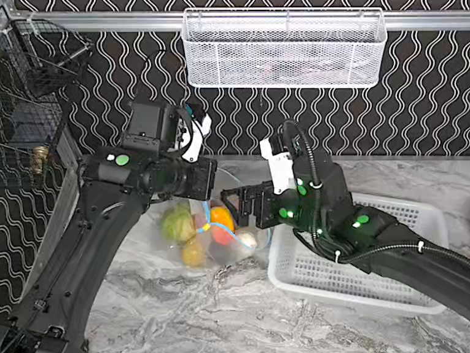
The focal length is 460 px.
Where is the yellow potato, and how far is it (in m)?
(195, 253), 0.964 m
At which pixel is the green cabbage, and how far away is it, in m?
(179, 222), 1.002 m
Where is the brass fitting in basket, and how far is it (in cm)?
(39, 152), 82.9 cm
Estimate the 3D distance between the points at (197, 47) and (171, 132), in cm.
31.0
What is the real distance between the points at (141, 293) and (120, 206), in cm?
50.8
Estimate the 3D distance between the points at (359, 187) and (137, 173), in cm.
74.4
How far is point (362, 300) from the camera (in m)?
0.845
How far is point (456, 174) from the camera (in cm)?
119.3
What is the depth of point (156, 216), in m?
1.106
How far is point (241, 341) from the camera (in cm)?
91.5
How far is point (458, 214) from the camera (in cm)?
111.9
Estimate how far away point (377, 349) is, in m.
0.907
